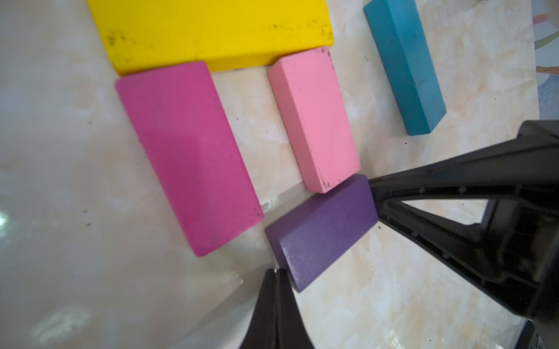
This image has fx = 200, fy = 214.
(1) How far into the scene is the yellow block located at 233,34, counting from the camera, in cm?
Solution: 7.0 centimeters
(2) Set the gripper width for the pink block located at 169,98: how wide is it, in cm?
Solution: 2.7 centimeters
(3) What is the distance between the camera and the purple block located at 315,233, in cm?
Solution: 8.9 centimeters
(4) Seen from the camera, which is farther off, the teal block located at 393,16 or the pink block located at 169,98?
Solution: The teal block
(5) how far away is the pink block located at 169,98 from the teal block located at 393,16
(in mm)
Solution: 130 millimeters
